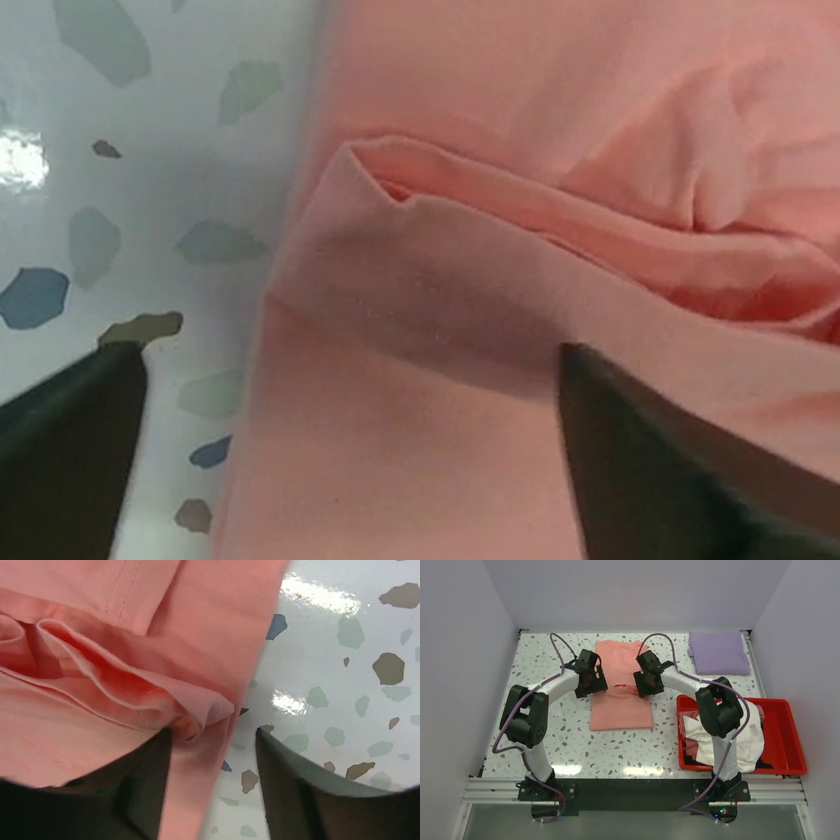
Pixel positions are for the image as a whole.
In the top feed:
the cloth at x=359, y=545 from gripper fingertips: 5.2 cm
